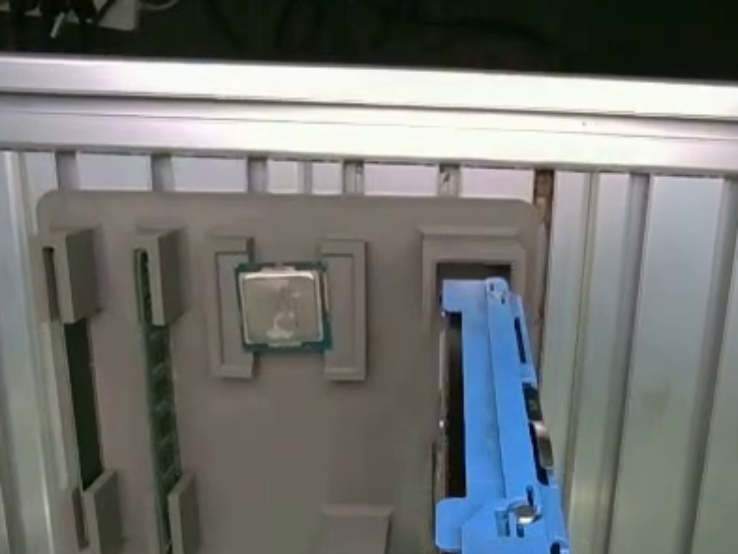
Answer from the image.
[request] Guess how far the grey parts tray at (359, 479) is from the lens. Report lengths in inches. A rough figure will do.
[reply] 13
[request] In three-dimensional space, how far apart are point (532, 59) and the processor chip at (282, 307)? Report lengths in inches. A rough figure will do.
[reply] 34
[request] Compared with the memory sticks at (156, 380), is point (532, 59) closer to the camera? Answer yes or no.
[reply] no
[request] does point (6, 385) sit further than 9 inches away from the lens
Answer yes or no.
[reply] yes
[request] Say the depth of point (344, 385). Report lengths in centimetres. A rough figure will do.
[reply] 33
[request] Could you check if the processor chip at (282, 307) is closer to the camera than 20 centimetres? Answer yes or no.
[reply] no
